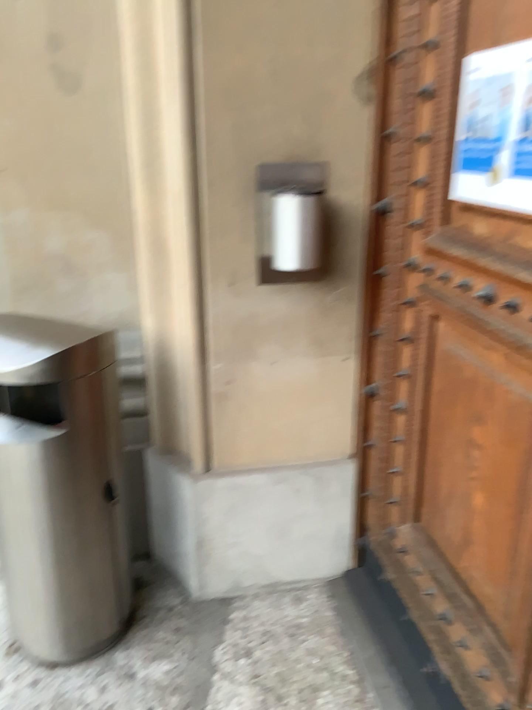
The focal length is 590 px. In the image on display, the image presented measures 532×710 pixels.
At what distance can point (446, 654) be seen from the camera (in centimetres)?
147

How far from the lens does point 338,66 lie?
5.38 ft

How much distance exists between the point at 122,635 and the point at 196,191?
1427 mm

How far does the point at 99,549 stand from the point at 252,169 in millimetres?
1208

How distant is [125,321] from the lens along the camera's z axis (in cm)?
212

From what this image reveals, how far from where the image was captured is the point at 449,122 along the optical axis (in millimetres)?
1339

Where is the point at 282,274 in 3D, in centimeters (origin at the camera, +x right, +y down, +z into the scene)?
(5, -22, 178)

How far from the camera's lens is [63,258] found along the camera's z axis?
2.01m

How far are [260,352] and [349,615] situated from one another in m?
0.94

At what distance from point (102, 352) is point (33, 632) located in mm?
933

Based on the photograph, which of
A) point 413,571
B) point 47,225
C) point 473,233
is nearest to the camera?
point 473,233

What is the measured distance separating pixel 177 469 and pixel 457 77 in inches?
56.9

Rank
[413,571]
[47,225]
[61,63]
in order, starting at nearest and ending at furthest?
[413,571] < [61,63] < [47,225]

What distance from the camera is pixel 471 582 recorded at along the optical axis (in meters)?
1.36

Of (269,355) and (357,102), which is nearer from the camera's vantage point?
(357,102)

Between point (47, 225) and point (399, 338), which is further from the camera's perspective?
point (47, 225)

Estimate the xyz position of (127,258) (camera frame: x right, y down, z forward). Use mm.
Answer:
(-480, -312, 2057)

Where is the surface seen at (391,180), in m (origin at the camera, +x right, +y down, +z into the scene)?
(0.34, -0.46, 1.61)

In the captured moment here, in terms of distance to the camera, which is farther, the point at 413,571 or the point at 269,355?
the point at 269,355

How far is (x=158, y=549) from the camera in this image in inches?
87.3

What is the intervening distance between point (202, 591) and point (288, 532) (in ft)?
1.20

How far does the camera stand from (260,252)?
172cm

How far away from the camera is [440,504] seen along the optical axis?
152 centimetres
